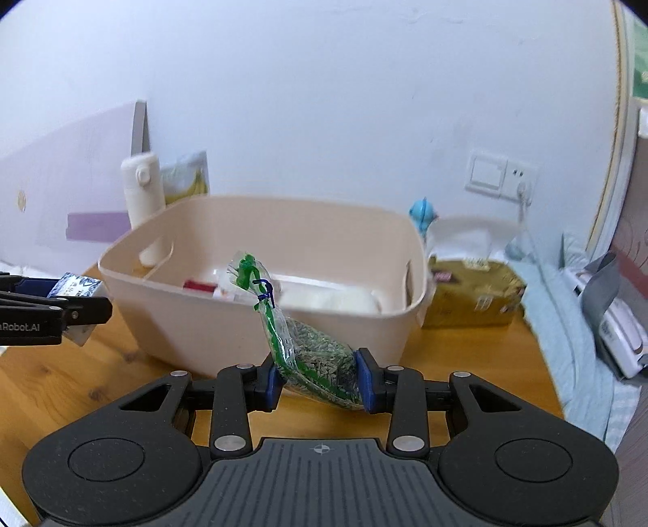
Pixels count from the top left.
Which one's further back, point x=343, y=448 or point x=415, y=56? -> point x=415, y=56
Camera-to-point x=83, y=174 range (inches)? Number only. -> 24.8
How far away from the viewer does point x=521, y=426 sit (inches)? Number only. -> 2.2
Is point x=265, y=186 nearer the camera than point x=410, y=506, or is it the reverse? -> point x=410, y=506
